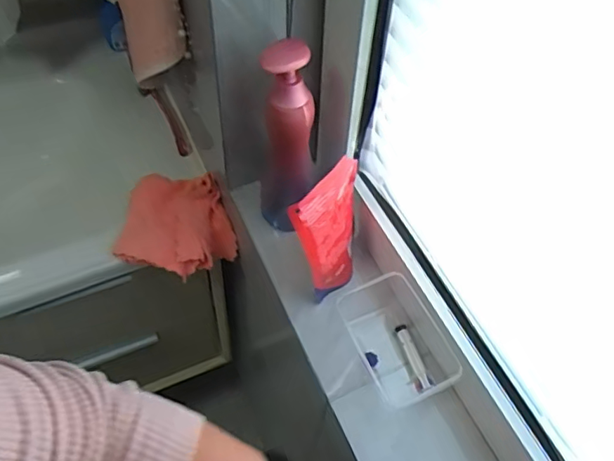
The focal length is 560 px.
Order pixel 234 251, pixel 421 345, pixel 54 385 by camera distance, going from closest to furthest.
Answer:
1. pixel 54 385
2. pixel 421 345
3. pixel 234 251

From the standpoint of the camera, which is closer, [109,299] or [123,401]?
[123,401]

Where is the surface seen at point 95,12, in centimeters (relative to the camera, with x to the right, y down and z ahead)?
(-30.4, -31.4, 80.2)

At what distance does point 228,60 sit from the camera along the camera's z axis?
1.880 ft

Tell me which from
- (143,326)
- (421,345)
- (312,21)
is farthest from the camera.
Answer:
(143,326)

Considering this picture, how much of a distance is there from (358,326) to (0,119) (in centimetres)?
68.9

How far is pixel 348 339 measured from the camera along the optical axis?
23.89 inches

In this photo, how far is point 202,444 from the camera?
41.1 centimetres

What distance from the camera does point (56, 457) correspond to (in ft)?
1.05

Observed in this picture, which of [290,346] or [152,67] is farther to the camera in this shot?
[290,346]

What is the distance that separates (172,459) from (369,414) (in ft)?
0.82

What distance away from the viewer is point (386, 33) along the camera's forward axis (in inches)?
18.97

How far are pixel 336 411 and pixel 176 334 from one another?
1.711 ft

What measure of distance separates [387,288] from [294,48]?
29.5 cm

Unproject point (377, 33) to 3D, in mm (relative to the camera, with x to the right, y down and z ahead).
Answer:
(62, -173, 488)

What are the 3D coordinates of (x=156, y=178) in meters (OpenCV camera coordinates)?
(-0.209, -0.073, 0.772)

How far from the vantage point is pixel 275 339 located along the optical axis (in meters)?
1.19

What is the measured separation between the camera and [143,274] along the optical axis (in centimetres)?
82.6

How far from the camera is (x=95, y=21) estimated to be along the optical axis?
0.85 metres

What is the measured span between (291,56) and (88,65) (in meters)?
0.57

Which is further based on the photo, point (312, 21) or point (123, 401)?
point (312, 21)

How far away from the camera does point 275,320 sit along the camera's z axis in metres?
1.17

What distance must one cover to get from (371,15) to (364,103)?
0.10m
